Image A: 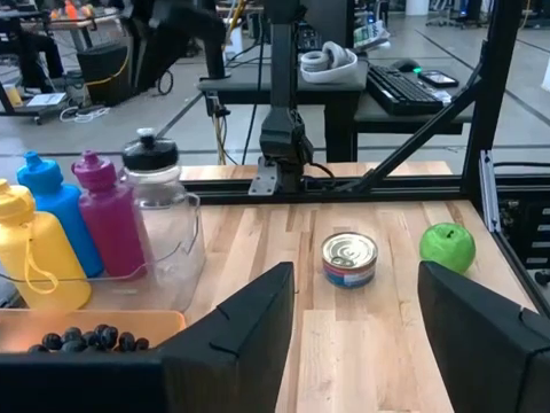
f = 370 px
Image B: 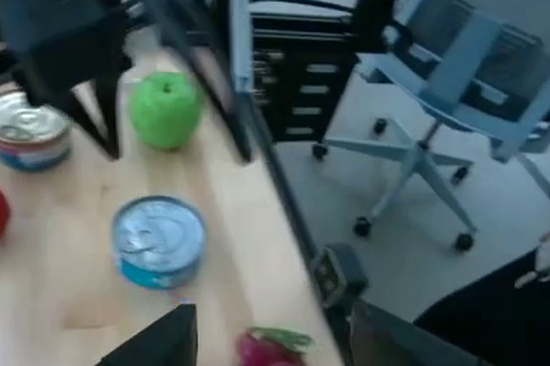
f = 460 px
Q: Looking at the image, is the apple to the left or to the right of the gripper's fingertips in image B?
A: left
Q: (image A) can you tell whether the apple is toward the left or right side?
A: right
